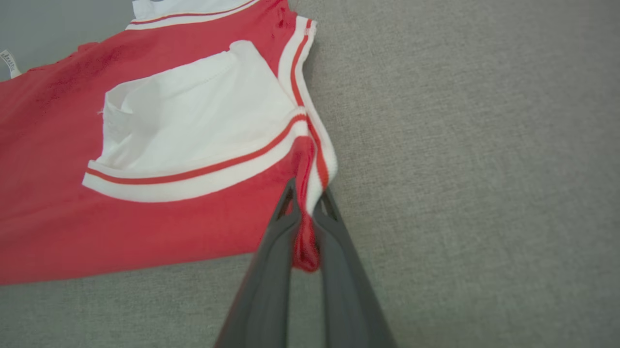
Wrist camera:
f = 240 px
How much is the distance from the garment at <145, 217> to pixel <427, 88>?
Answer:
Approximately 7.8 inches
In three-dimensional space, how far apart are pixel <201, 213> and pixel <393, 59>?
Answer:
Approximately 6.4 inches
Pixel <153, 286> and pixel <178, 105>: which of them is farther from the lens?
Answer:
Pixel <178, 105>
Distance of pixel <153, 286> relative to pixel <331, 118>?
Answer:
Approximately 6.0 inches
i need the depth for the garment at <145, 217>
Answer:
Approximately 5.8 inches
Checking: how far is pixel <331, 118> from my camera right now?
Answer:
Approximately 6.1 inches
Is pixel <393, 59> nearer to the point the photo was taken from than pixel <318, 335>? Write 1 for yes and 0 for no.
Answer:
0
